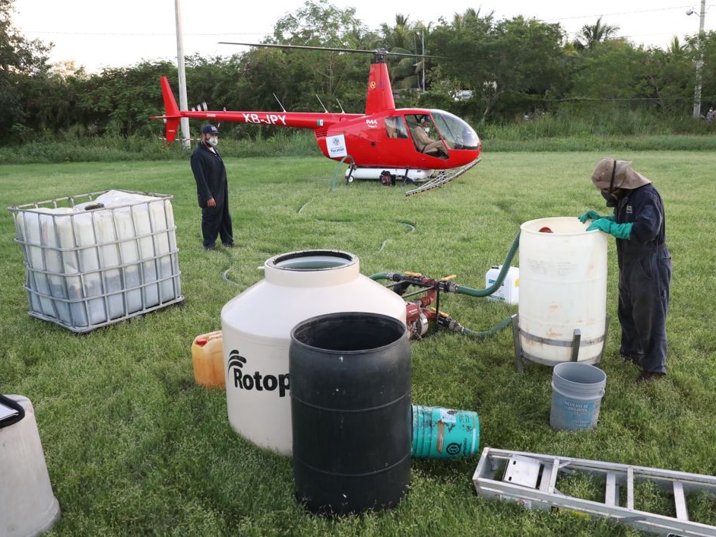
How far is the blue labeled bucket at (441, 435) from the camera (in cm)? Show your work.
Edge pixels: (412, 432), (479, 432)
Actual size ≈ 35.7 cm
Size in pixels = 479 - 412 = 67 px
Focal length ≈ 590 px
Distance = focal length × actual size / size in pixels = 590 × 35.7 / 67 = 314.4 cm
